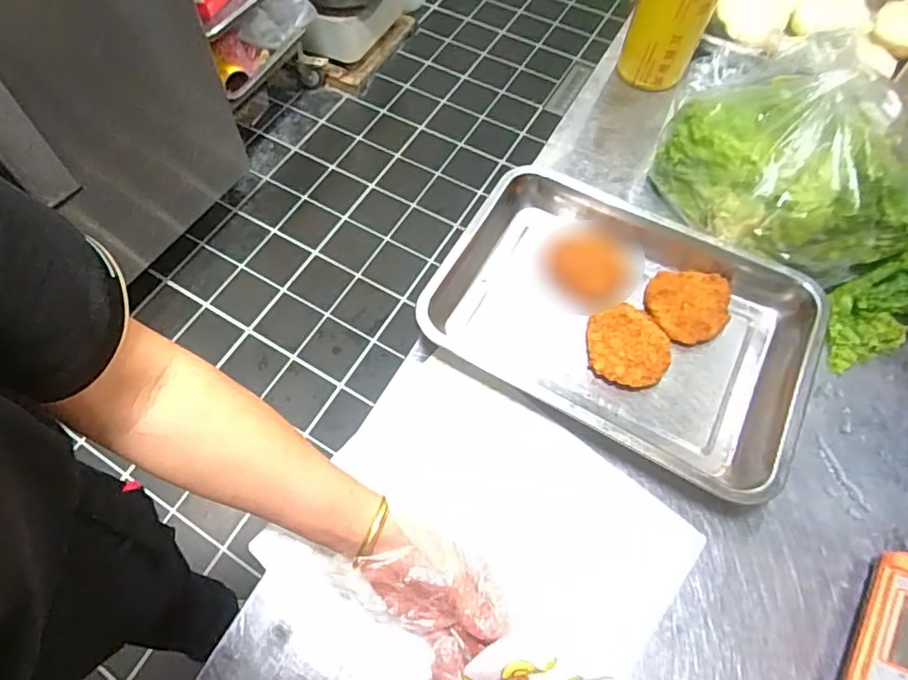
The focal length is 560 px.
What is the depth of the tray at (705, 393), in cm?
57.9
